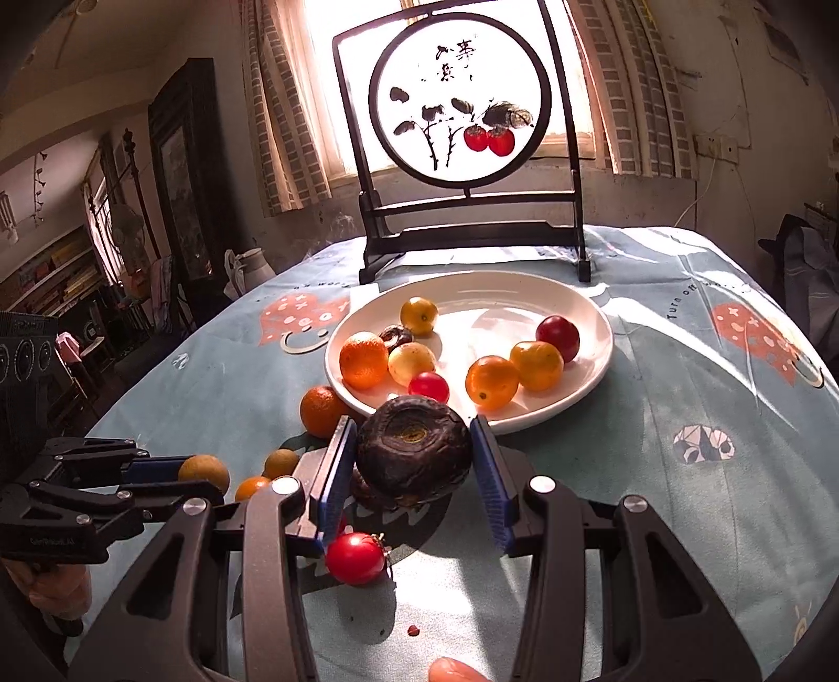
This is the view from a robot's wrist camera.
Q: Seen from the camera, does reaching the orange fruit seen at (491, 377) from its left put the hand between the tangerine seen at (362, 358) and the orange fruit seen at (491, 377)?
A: yes
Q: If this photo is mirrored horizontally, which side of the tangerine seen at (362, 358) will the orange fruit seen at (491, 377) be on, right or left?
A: left
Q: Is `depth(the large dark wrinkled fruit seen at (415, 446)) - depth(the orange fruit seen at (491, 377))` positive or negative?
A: negative
